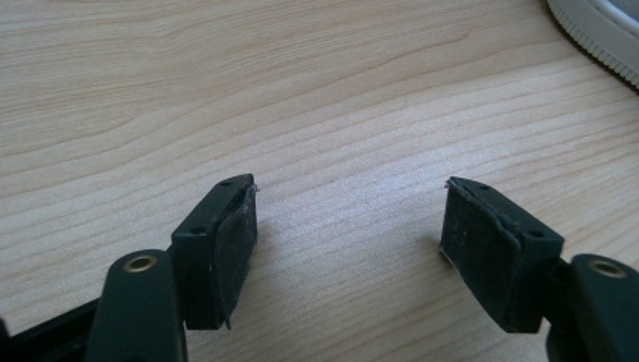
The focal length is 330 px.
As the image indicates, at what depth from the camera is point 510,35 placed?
16.2cm

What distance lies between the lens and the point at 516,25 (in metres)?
0.167

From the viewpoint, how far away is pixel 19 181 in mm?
116

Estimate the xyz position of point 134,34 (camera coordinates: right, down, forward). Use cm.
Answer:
(-8.9, -7.1, 15.8)

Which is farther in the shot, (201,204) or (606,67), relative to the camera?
(606,67)

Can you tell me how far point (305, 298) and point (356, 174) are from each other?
47mm

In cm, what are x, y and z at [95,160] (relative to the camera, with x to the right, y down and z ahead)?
(-8.3, -0.8, 12.1)

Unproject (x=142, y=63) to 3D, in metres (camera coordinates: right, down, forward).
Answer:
(-0.080, -0.053, 0.148)

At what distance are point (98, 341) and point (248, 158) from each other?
0.082 meters

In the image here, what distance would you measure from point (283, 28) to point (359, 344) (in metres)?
0.142

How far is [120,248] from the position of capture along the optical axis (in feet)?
0.344

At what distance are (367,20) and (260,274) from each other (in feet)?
0.440

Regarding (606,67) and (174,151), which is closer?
(174,151)

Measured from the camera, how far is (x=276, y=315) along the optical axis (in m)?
0.096

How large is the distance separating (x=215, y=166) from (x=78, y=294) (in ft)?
0.186

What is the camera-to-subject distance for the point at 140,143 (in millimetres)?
125

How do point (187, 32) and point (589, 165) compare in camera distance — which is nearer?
point (589, 165)

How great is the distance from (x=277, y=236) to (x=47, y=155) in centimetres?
9.3

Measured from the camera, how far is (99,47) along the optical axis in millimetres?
152

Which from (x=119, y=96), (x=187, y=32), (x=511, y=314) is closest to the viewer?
(x=511, y=314)

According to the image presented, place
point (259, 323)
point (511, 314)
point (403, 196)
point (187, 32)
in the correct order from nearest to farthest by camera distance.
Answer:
point (511, 314), point (259, 323), point (403, 196), point (187, 32)

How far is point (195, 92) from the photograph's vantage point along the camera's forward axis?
0.139 meters

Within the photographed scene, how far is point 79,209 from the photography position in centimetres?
11.1
